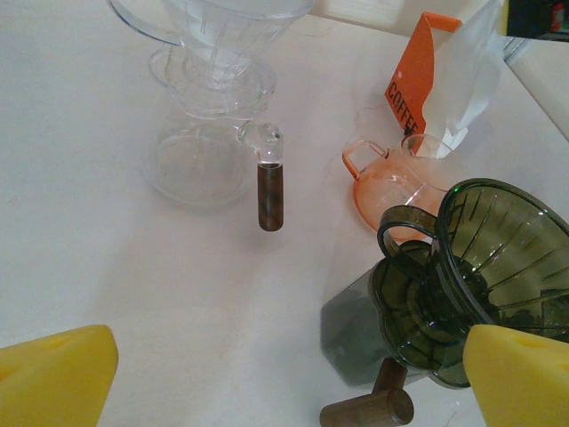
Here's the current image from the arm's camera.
The dark smoked dripper seen at (x=501, y=266), left of the hand or right of it?
Answer:
right
Does the TCP fall short of the dark smoked dripper seen at (x=501, y=266) after 6 centimetres along its heading?
Answer:
yes
